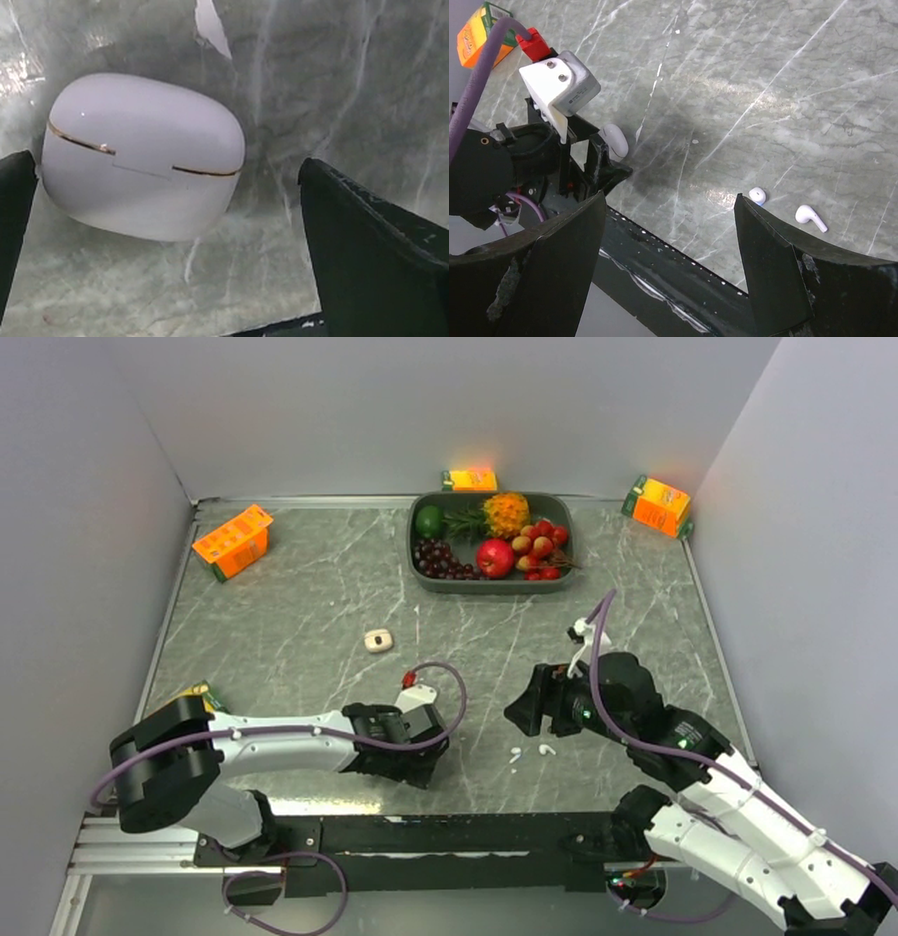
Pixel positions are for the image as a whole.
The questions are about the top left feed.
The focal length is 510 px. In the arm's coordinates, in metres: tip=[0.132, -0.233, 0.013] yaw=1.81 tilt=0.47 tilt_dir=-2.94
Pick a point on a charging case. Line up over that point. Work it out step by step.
Charging case: pixel (143, 155)
Spot straight below the gripper: (167, 166)
Gap right in the picture ~ -0.005 m
Gap up in the picture ~ 0.013 m
Picture right, in the arm's axes = (cos(yaw), sin(yaw)) = (cos(1.81), sin(1.81)) = (-0.237, 0.972)
Picture up, in the arm's axes = (-sin(yaw), cos(yaw)) = (-0.972, -0.237)
Move = gap right * picture right + gap up * picture up = -0.005 * (-0.237, 0.972) + 0.013 * (-0.972, -0.237) = (-0.011, -0.008) m
New position = tip + move = (0.132, -0.233) + (-0.011, -0.008) = (0.121, -0.241) m
Distance to move = sqrt((-0.011)**2 + (-0.008)**2) = 0.014 m
Already lined up (within 0.02 m)? 0.014 < 0.02, so yes
